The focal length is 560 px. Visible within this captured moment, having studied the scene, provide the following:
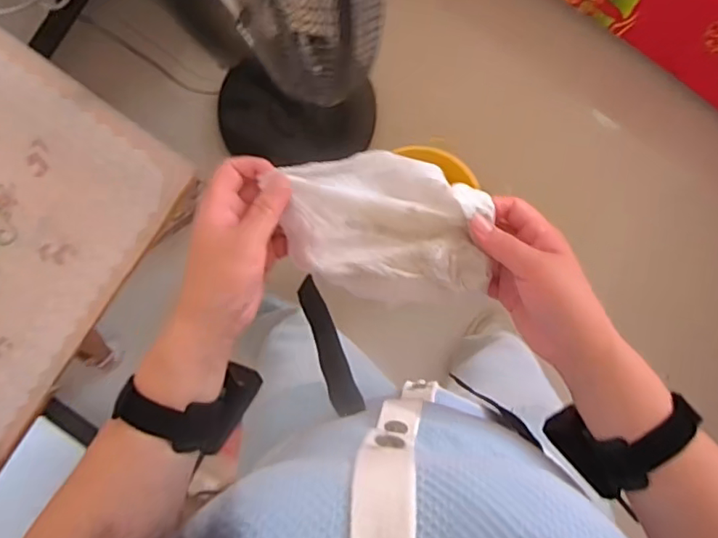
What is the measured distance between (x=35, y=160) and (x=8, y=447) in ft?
1.23

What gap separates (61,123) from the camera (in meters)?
0.73

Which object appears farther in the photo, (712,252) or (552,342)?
(712,252)

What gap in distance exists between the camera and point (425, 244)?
41.3 cm

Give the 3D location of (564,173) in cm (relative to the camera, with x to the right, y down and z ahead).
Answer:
(53.3, -24.9, 138.5)

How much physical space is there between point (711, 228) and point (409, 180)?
4.108 ft

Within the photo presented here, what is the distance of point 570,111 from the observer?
130.4cm

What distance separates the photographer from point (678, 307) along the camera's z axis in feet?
4.80

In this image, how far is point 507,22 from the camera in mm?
1269

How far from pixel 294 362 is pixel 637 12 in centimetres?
93.9

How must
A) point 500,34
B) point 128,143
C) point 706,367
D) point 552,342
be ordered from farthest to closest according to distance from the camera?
point 706,367, point 500,34, point 128,143, point 552,342

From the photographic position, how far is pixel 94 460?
0.40 m

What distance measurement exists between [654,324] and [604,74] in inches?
28.01

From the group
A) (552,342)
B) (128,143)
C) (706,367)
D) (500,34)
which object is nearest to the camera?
(552,342)

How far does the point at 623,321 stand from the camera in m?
1.53

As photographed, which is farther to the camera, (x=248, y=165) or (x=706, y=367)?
(x=706, y=367)

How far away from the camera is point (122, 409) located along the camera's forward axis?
39.4 centimetres

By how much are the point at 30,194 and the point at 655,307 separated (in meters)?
1.46

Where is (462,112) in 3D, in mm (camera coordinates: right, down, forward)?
(272, -412, 1403)

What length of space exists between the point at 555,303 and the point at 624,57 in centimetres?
105.4

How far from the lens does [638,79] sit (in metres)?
1.18

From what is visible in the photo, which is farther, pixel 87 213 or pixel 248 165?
pixel 87 213

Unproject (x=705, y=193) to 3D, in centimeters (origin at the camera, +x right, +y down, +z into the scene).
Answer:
(84.7, -18.7, 129.0)
